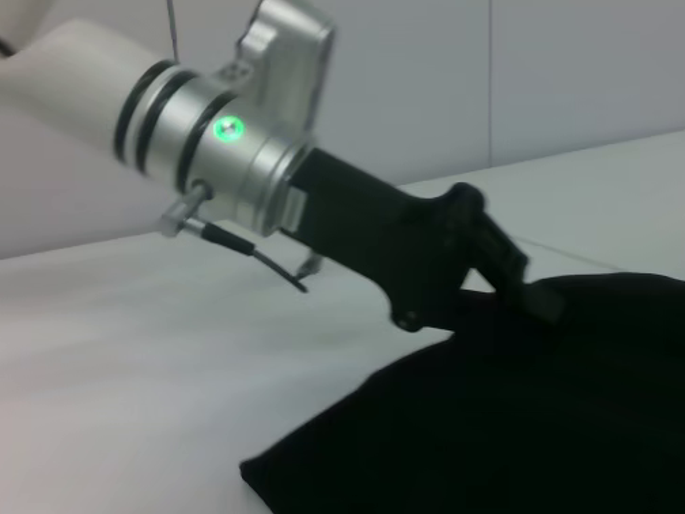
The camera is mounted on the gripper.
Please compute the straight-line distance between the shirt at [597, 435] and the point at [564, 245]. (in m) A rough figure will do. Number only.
0.33
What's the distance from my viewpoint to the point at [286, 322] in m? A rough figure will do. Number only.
0.57
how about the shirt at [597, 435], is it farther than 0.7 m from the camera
no
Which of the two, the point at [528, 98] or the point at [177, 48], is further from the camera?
point at [528, 98]
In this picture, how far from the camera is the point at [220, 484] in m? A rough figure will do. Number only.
0.39
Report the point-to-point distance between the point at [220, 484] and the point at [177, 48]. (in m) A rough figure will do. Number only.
0.53
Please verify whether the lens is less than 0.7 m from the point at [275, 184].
yes
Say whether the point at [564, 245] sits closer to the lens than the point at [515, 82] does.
yes
